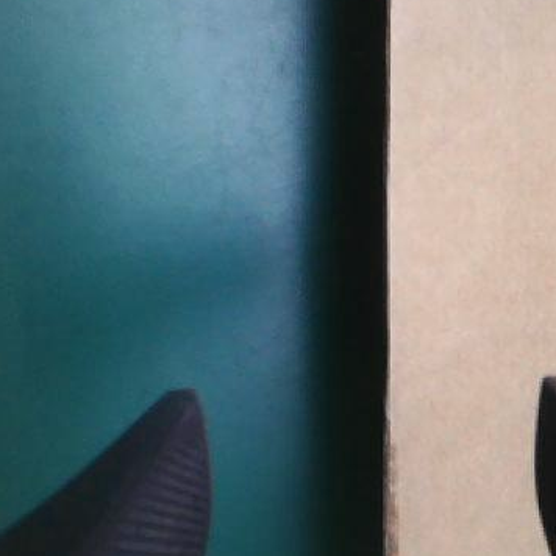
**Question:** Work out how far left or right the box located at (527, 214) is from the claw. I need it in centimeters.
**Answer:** Around 4.8 centimeters right.

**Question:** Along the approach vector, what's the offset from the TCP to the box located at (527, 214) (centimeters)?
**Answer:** The box located at (527, 214) is 11.5 centimeters ahead.

